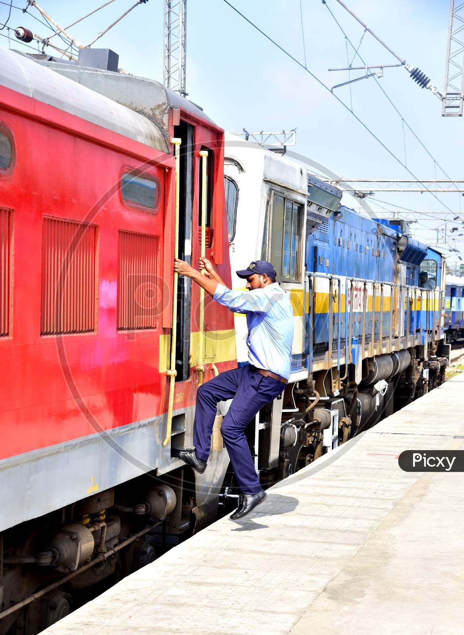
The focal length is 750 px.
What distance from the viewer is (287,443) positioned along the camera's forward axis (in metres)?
8.08

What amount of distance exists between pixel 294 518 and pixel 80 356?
8.87ft

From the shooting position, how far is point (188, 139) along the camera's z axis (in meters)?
5.26

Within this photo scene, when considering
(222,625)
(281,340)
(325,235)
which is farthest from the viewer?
(325,235)

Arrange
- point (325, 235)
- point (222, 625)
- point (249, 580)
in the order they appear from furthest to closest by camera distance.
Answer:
point (325, 235) > point (249, 580) > point (222, 625)

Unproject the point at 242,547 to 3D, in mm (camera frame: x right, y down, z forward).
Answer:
(69, 1566, 5098)

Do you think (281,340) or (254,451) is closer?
(281,340)

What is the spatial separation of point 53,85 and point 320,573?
3197 mm

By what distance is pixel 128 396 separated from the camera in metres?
4.53

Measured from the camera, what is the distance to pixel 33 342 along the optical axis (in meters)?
3.60

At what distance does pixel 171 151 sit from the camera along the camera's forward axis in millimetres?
4980

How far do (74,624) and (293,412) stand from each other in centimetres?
554

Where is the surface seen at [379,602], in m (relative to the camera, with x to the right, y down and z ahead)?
(0.80, 1.55, 4.07)

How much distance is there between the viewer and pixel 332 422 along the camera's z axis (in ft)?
34.4

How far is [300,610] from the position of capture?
12.9ft

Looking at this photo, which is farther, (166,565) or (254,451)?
(254,451)

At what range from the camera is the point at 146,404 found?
187 inches

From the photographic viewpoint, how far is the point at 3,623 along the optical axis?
3.93m

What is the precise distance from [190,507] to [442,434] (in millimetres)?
5856

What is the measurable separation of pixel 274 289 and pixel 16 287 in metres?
2.23

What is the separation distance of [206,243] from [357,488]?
10.1 feet

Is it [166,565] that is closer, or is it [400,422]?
[166,565]

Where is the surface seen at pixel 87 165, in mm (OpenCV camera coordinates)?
(-791, -835, 4105)
